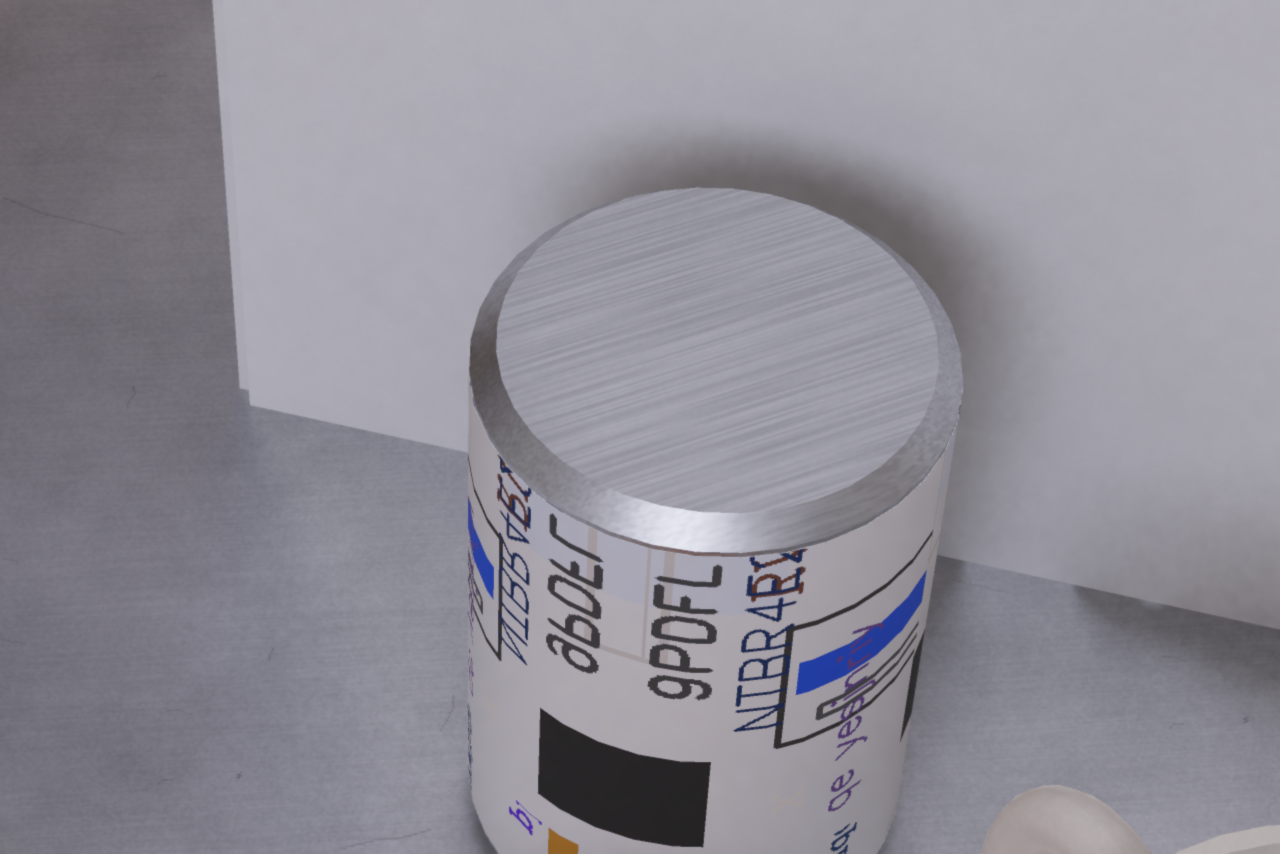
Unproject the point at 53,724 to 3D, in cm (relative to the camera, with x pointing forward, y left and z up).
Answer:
(61.0, 10.1, -5.1)

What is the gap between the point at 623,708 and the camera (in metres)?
0.534

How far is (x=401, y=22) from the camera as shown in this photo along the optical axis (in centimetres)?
57.8

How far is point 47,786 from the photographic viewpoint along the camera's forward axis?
60.1 cm

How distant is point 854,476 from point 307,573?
0.156 meters

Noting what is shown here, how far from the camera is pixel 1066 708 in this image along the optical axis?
2.035 ft

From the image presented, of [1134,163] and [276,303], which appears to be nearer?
[1134,163]

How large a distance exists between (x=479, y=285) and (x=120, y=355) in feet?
0.279

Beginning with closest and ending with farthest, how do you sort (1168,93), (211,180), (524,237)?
(1168,93)
(524,237)
(211,180)

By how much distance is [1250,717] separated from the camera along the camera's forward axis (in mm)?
620

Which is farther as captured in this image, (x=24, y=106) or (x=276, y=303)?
(x=24, y=106)

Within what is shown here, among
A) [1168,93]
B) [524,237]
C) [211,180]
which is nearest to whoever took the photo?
[1168,93]

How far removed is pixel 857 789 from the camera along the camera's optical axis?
0.565m

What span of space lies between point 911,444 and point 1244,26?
0.085 m

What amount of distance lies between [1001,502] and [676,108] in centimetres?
10.1

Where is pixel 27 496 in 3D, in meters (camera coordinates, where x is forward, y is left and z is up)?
(0.643, 0.112, -0.013)

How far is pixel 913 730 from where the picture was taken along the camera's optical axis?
0.616 m

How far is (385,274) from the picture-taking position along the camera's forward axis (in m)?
0.624

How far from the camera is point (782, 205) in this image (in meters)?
0.545

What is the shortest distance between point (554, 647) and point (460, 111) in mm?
105

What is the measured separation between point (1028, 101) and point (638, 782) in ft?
0.405

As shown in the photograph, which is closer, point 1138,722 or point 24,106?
point 1138,722

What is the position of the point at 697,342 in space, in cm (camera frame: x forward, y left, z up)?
(52.5, -0.9, 1.3)
